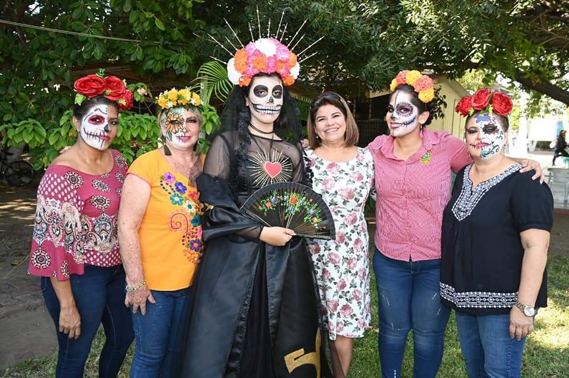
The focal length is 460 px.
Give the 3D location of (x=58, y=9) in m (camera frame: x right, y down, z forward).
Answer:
(-2.70, -2.15, 5.55)

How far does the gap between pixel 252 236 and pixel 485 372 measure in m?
1.51

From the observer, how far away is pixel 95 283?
8.69 ft

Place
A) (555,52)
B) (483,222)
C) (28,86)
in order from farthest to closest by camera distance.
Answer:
(555,52) → (28,86) → (483,222)

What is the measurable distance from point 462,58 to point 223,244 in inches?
256

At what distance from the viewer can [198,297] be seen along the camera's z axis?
8.20 ft

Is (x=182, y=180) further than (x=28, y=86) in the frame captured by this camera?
No

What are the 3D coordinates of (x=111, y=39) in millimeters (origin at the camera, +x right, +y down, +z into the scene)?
(-1818, -1578, 4887)

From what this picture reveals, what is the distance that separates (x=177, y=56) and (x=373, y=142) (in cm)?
282

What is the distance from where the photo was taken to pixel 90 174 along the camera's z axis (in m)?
2.62

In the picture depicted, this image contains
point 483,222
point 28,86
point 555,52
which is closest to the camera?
point 483,222

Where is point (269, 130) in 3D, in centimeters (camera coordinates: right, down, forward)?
(-9, -35, 276)

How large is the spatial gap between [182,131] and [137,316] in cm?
108

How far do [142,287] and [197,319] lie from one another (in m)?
0.35

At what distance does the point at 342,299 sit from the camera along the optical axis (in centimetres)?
300

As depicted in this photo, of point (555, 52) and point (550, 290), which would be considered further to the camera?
point (555, 52)

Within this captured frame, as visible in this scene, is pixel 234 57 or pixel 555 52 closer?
pixel 234 57

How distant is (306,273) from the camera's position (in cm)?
264

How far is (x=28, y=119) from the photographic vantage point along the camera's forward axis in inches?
173

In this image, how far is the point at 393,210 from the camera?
2.96 meters

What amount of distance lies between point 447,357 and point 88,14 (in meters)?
4.72

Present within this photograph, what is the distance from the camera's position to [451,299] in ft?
8.61

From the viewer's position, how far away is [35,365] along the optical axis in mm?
3732
